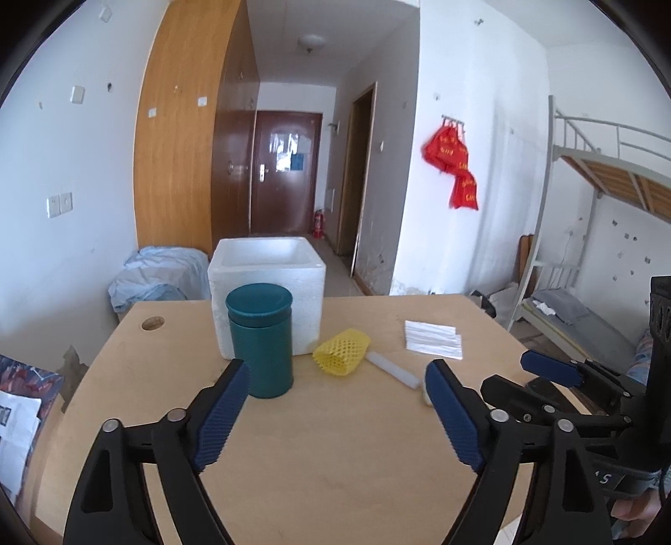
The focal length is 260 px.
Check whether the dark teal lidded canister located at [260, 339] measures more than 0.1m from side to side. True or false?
false
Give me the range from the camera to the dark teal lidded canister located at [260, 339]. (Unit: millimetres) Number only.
299
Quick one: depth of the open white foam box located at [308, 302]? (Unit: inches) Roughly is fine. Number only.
16
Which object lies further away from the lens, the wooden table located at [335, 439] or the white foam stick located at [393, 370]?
white foam stick
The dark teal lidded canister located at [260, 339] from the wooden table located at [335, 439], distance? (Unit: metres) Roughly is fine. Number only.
0.16
